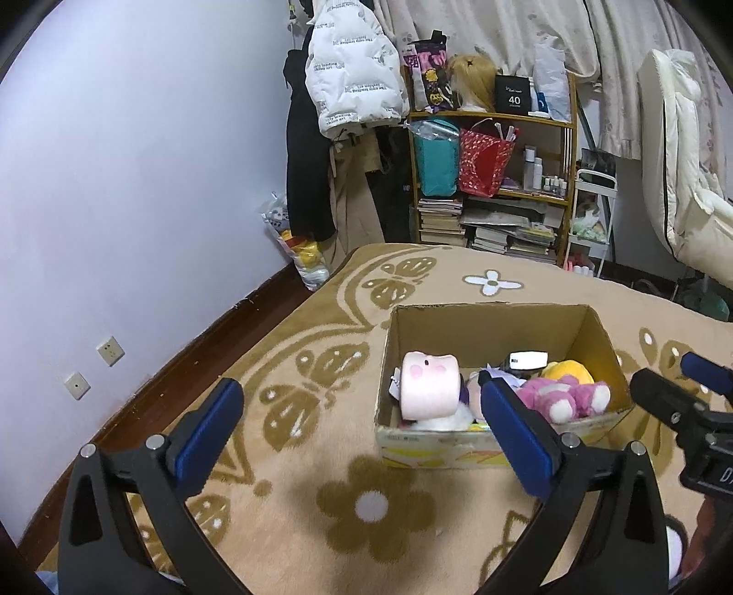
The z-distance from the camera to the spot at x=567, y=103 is 25.7 inches.
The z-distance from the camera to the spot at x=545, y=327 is 11.1 inches.
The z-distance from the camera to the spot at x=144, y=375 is 33.1 inches.
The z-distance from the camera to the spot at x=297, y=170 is 40.6 inches.
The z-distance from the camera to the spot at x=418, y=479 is 9.8 inches.
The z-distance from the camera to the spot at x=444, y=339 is 12.7 inches.
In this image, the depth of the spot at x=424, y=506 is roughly 8.7 inches.
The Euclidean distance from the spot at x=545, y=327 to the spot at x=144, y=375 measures 49.1 inches.
